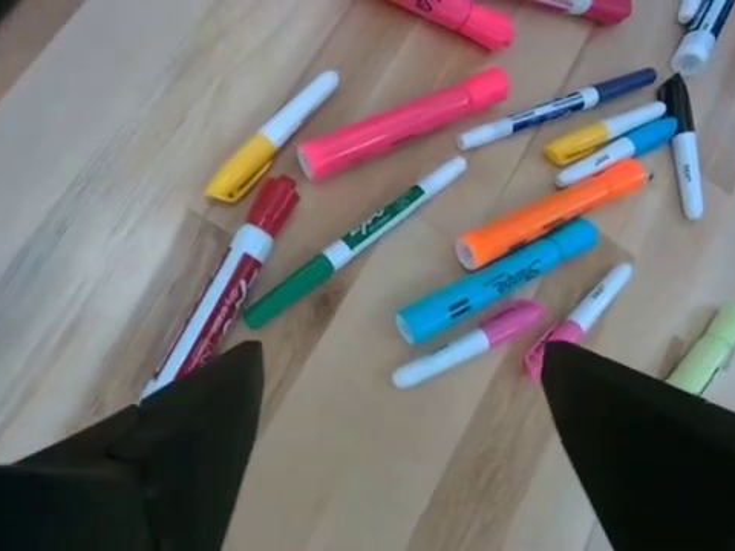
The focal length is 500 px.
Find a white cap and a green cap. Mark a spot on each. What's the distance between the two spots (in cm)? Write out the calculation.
White cap: pixel (694, 51), depth ≈ 29.2 cm
Green cap: pixel (310, 276), depth ≈ 23.0 cm
Gap across the image ≈ 26.0 cm
Depth gap = 29.2 − 23.0 = 6.2 cm
Total distance = √(gap across the image² + depth gap²) = √(26.0² + 6.2²) = 26.7 cm
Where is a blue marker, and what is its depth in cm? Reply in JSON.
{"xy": [613, 89], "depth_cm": 28.3}
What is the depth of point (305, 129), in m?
0.245
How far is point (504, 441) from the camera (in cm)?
25.5
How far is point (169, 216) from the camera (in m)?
0.225
